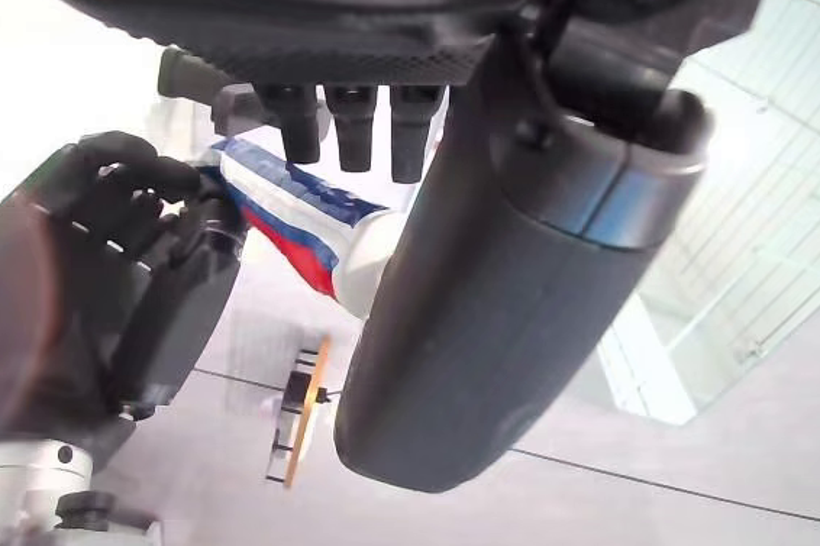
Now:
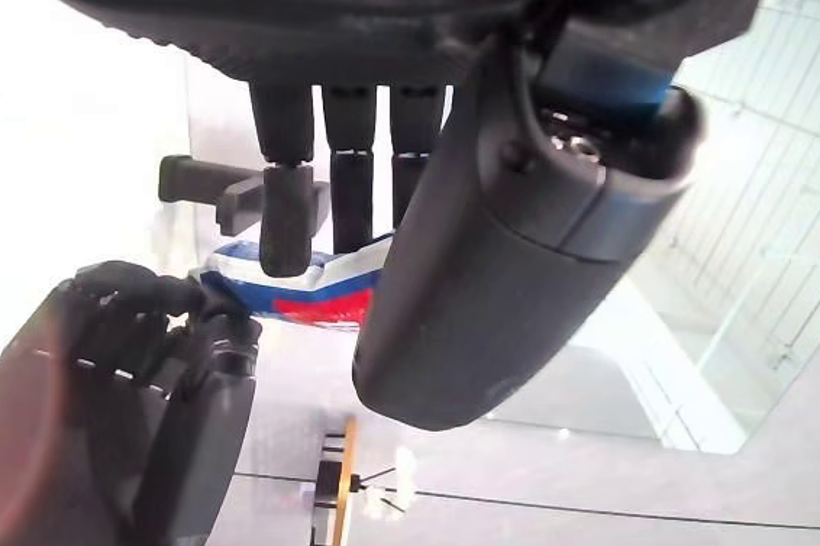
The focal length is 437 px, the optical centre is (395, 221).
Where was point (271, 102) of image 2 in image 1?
on the gripper
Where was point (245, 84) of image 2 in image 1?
moved
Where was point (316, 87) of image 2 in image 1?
on the gripper
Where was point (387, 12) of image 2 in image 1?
on the gripper
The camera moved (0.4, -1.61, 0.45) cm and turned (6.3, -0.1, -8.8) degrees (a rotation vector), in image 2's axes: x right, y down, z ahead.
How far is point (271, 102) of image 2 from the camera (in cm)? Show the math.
In image 1: it moves with the camera, so can't triangulate
Depth ≈ 5.0 cm
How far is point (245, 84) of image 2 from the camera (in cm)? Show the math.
In image 1: it moved, so can't triangulate
Depth ≈ 5.1 cm
